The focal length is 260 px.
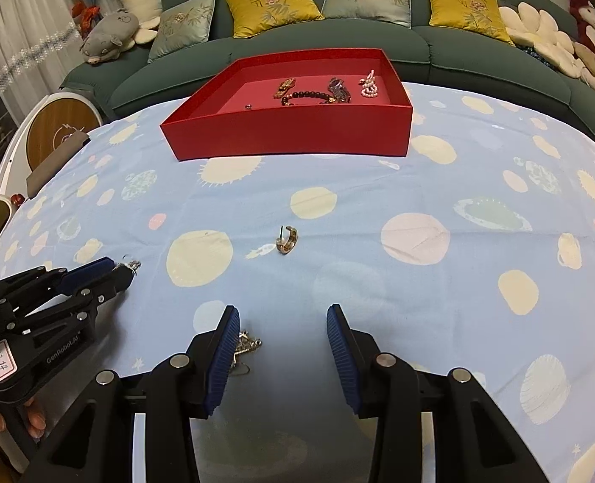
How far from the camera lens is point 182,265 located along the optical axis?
0.572ft

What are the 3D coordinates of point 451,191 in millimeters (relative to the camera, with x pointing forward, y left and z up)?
(179, -122, 40)

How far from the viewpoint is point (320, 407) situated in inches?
4.28

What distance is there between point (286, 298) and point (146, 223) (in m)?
0.153

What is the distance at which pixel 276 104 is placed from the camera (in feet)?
1.024

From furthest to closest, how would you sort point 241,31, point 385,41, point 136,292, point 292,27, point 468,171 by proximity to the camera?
point 241,31, point 292,27, point 385,41, point 468,171, point 136,292

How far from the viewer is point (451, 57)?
585 mm

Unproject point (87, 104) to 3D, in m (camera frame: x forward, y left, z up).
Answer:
(0.826, 1.007, 0.675)

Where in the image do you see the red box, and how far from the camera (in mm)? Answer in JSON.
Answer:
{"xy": [290, 133], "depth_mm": 213}

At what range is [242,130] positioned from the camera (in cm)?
21.8

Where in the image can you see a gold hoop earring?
[289, 240]

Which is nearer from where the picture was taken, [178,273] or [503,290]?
[503,290]

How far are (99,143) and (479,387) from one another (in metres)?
0.611

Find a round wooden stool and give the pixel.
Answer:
(57, 133)

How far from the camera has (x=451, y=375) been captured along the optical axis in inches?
2.67

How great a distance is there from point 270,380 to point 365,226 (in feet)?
0.371

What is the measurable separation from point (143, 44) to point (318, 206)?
1637mm

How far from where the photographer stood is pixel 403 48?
0.625 meters

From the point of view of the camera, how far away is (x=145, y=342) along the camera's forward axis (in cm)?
14.0

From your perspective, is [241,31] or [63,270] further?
[241,31]
